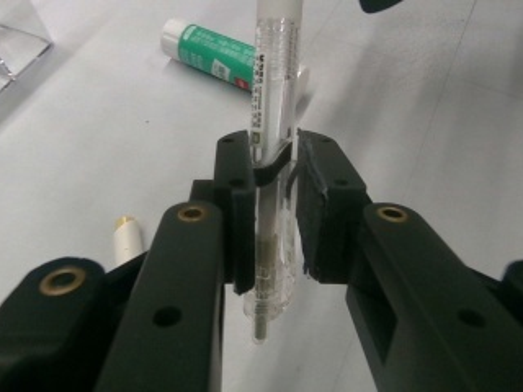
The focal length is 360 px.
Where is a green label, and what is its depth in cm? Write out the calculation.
Pixel: (211, 53)
Edge pixels: (211, 72), (227, 37)
Span in pixels = √((227 - 211)² + (72 - 37)²) = 38 px
True span ≈ 2.3 cm
Distance from the camera = focal length · true span / span in pixels = 360 · 2.3 / 38 = 21.8 cm
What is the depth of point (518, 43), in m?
0.24
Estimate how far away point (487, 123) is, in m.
0.21
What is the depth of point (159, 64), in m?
0.24
